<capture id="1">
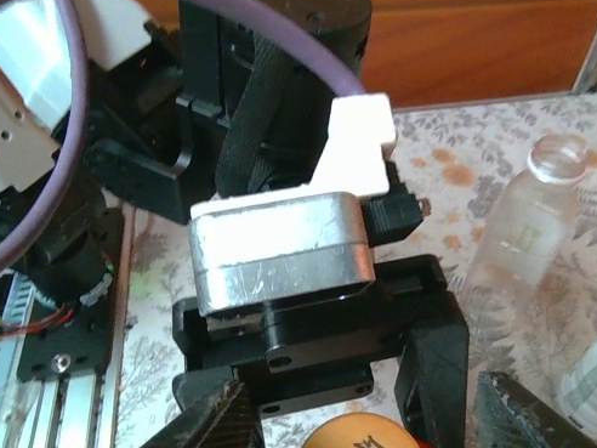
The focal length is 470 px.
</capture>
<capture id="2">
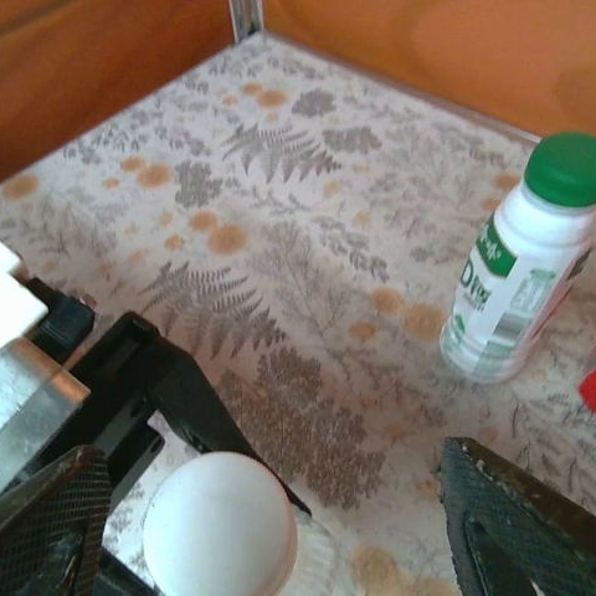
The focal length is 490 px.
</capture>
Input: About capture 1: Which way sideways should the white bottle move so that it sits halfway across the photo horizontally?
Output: left
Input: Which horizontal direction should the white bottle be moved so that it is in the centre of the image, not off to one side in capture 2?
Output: left
